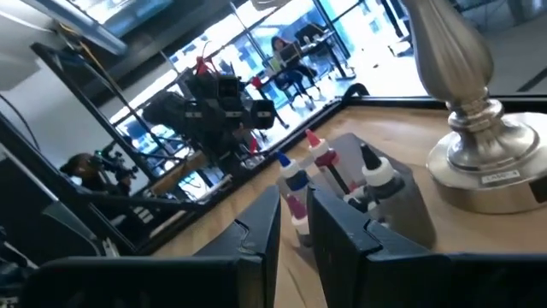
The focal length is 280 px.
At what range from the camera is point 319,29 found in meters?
3.965

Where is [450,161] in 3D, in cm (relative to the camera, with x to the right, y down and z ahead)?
(19.5, 0.8, 30.2)

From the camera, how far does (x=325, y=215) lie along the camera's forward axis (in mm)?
83

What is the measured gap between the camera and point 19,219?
1940mm

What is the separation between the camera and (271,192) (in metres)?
0.098

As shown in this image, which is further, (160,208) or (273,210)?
(160,208)

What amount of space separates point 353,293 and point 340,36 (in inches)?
173.30

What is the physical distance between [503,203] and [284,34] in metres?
4.017

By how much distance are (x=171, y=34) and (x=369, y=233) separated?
408.6 centimetres

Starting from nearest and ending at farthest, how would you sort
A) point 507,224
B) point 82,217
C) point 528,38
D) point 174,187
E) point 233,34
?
1. point 507,224
2. point 82,217
3. point 174,187
4. point 528,38
5. point 233,34

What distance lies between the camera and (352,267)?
6.5 centimetres

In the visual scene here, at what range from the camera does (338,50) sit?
4031 millimetres

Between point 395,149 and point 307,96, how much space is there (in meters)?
3.733

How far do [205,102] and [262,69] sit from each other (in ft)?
11.532

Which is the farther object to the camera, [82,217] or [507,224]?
[82,217]

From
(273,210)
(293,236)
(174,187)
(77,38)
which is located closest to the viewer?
(273,210)

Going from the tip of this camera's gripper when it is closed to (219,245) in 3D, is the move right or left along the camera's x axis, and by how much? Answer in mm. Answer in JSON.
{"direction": "left", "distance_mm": 22}

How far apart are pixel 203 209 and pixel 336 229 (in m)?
0.717

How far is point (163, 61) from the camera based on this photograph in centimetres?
363.8

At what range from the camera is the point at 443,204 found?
30.7 cm

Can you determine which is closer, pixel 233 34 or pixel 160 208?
pixel 160 208

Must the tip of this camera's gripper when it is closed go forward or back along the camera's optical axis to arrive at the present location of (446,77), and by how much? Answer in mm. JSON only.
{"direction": "forward", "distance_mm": 144}

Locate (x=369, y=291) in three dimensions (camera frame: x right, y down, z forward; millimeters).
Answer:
(20, 28, 57)

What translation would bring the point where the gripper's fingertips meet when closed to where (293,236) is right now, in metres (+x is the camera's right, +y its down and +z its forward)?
(0.022, 0.107, 0.312)

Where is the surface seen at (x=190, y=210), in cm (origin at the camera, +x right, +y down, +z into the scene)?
(-22.1, 15.2, 75.1)

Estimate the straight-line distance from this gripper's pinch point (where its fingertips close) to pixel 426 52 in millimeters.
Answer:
226

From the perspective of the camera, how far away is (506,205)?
0.829 ft
